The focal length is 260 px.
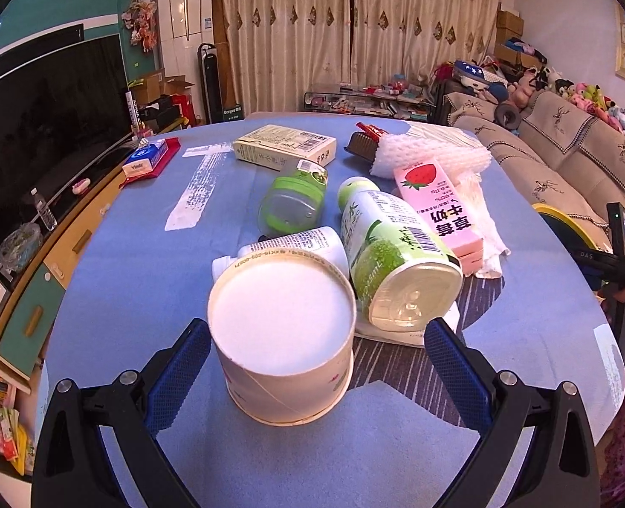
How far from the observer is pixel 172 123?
167.1 centimetres

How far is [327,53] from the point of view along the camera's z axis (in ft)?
7.044

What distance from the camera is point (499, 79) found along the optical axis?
58.23 inches

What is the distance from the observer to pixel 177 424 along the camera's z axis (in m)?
0.123

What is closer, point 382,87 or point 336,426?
point 336,426

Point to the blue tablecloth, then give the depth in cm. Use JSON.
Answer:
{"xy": [146, 247], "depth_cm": 22.7}

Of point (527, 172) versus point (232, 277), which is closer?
point (232, 277)

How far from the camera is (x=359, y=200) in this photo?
0.595 ft

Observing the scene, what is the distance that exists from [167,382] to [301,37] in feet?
9.575

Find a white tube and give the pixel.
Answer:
(299, 242)

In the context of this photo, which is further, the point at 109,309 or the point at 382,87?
the point at 382,87

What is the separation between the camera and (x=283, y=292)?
96mm

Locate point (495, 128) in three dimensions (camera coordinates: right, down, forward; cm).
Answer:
(130.1, -88.9, 136.8)

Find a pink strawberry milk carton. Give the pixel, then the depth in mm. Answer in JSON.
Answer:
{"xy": [440, 208], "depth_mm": 194}

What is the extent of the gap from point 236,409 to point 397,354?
10.9 cm

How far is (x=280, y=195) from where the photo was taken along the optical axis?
7.75 inches

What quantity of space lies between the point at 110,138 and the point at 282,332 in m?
2.034

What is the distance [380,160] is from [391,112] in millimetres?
2369

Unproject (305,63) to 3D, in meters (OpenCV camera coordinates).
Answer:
(-0.071, -1.958, 2.184)

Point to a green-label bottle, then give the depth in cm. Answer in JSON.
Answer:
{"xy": [393, 251], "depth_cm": 12.6}

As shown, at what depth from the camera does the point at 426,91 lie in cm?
215.2
